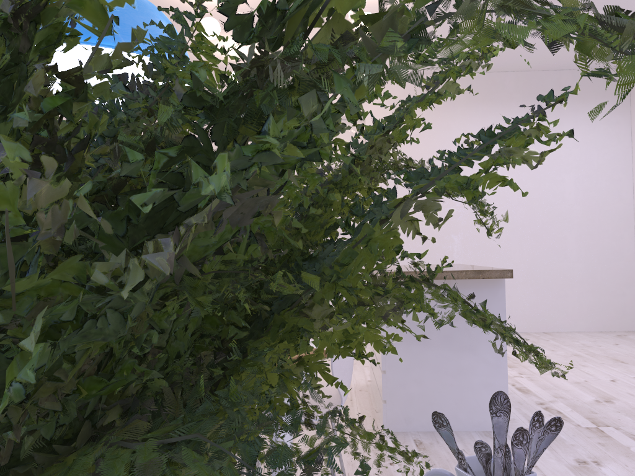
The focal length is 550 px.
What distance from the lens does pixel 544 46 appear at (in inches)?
214

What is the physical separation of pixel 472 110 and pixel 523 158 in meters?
6.38

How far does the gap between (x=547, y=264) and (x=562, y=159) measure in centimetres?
118

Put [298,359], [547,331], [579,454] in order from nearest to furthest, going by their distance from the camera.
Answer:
1. [298,359]
2. [579,454]
3. [547,331]

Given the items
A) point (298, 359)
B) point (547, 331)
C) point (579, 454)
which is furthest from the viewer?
point (547, 331)

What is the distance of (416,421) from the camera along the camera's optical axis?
2870 mm

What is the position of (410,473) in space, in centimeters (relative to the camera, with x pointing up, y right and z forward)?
(-100, 40, 234)

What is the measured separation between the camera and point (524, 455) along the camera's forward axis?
1.59 feet

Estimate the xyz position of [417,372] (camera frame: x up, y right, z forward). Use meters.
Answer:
(-0.71, 0.52, 2.88)

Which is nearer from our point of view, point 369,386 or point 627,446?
point 627,446

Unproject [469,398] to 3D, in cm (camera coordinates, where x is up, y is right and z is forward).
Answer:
(-83, 79, 286)

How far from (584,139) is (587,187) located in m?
0.54

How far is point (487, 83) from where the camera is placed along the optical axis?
20.3ft

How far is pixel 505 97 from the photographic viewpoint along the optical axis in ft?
20.3

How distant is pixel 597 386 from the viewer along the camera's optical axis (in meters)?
3.72

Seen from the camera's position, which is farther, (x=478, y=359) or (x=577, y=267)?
(x=577, y=267)

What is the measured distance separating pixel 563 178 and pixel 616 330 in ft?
5.84

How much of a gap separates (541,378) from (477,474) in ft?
12.5

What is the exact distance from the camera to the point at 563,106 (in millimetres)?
216

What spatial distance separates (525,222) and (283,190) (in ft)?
20.9

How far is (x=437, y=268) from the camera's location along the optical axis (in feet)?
0.85

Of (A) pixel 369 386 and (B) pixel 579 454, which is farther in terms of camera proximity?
(A) pixel 369 386

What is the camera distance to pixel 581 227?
20.1 feet
